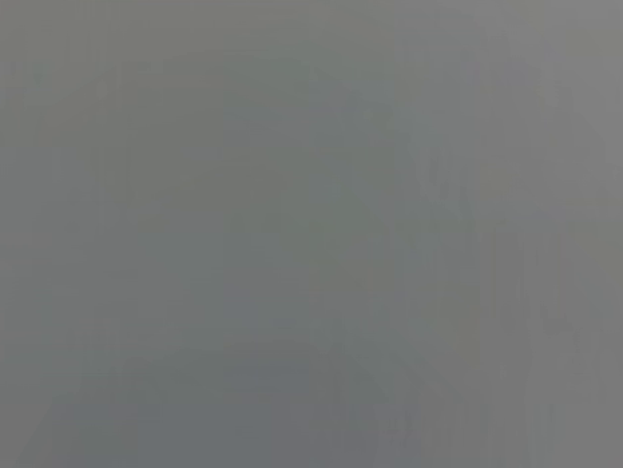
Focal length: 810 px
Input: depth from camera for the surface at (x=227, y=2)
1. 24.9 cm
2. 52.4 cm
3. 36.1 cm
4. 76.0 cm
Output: 1.
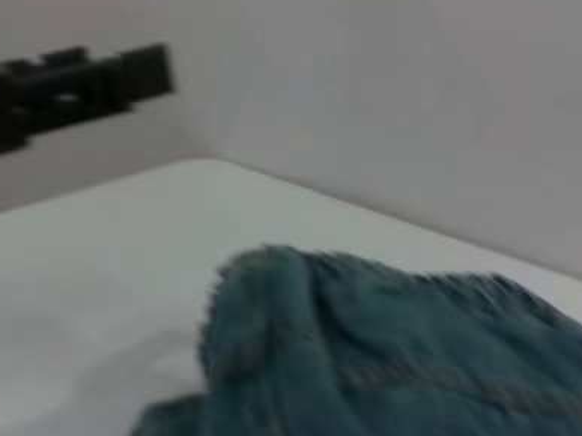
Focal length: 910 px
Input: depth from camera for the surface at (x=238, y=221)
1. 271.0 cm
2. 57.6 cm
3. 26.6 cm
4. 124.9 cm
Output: 2.
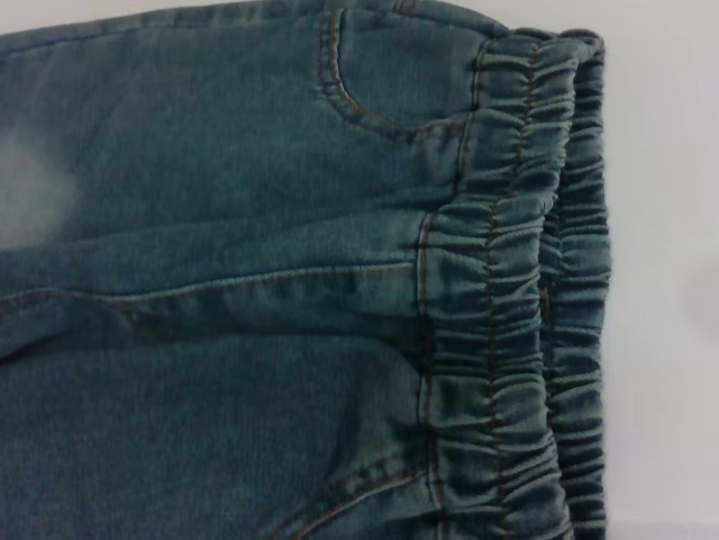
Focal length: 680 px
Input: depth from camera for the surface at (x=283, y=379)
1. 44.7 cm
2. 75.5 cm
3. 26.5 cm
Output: 3.
